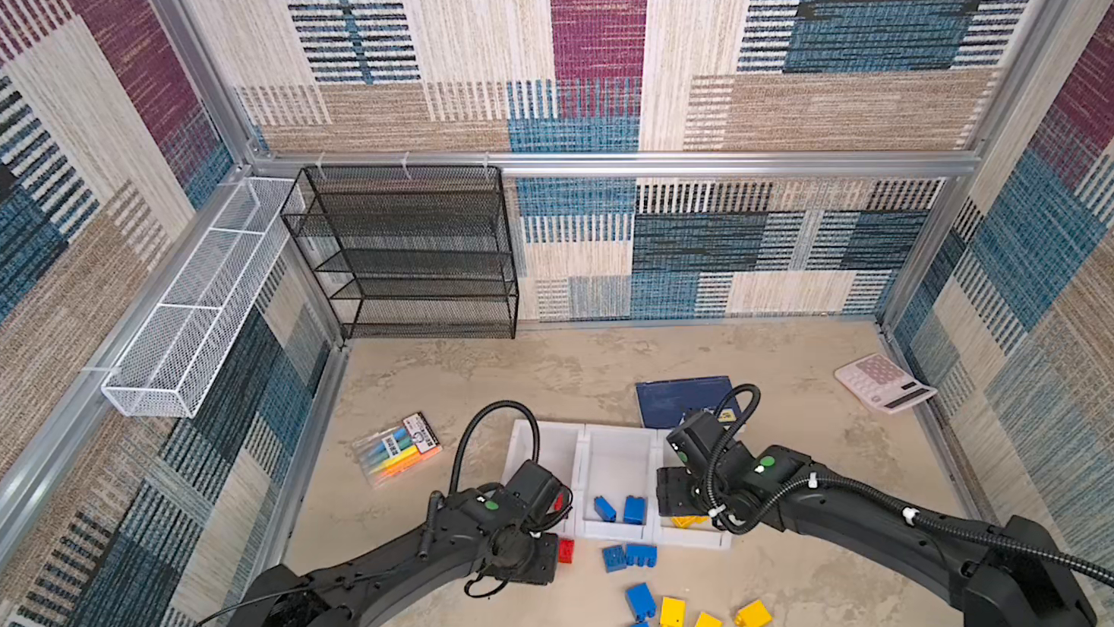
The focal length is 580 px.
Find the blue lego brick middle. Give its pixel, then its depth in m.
(639, 597), 0.856 m
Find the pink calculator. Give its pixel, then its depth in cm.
(891, 388), 108.8 cm
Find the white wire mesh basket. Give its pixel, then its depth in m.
(165, 364), 0.718 m
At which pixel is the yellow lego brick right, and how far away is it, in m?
(754, 618), 0.828 m
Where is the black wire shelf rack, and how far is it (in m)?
(392, 250), 1.112 m
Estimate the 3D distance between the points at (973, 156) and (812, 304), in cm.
39.0
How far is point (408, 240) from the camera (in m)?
1.100
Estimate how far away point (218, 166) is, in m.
0.893
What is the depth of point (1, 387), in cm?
55.5
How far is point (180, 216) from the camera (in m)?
0.805
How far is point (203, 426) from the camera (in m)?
0.846
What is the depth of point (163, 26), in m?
0.771
